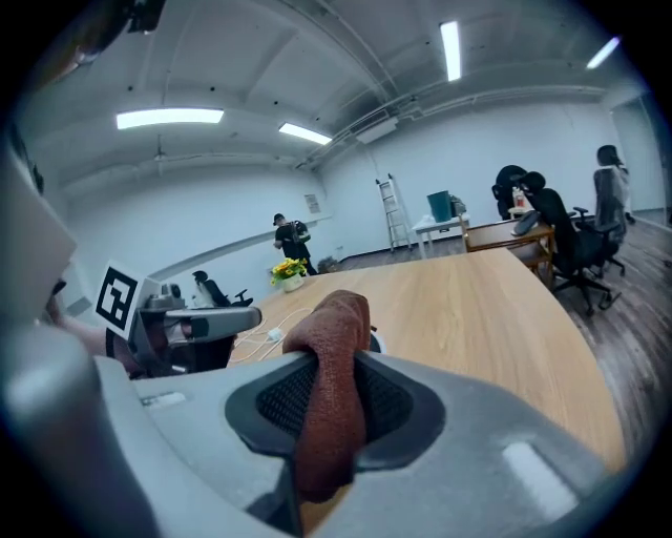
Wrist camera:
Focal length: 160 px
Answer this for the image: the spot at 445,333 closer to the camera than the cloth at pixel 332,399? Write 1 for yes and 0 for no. 0
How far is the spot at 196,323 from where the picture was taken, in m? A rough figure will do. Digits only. 0.12
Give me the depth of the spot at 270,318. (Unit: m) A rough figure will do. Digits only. 0.59
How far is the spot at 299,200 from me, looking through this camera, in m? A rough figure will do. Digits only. 3.79
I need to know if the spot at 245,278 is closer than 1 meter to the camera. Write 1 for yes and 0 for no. 0
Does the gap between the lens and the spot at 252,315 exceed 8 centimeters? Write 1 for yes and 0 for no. 1
